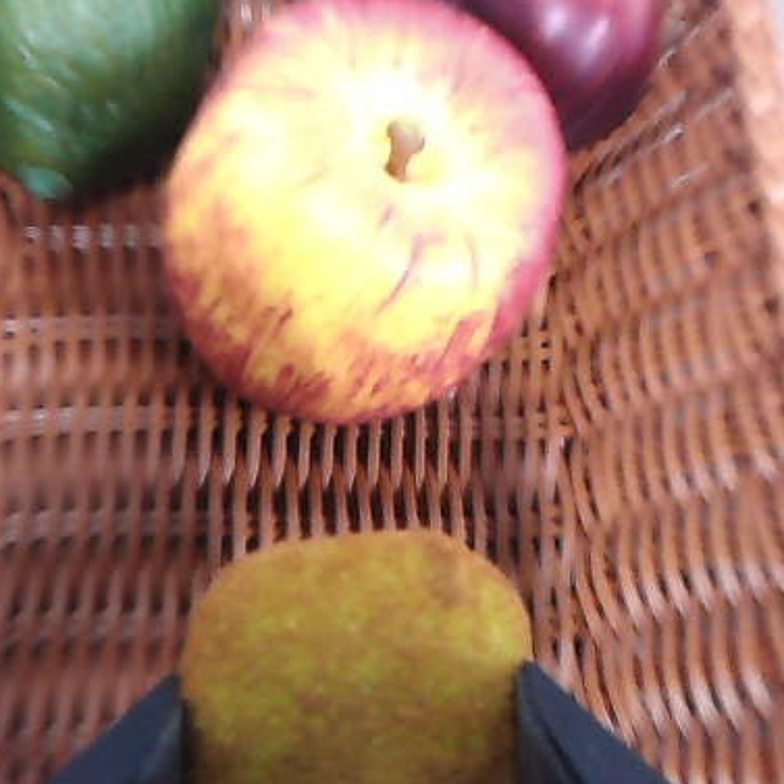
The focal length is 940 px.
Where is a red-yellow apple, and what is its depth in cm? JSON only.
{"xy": [364, 200], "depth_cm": 15.1}
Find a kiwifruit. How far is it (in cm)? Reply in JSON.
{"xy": [356, 753], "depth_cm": 10.3}
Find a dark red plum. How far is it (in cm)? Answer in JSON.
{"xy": [570, 36], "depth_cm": 18.5}
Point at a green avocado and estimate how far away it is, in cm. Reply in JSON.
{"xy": [67, 67], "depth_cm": 17.5}
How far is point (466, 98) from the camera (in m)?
0.16
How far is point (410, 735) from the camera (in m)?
0.10
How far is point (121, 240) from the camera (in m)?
0.21
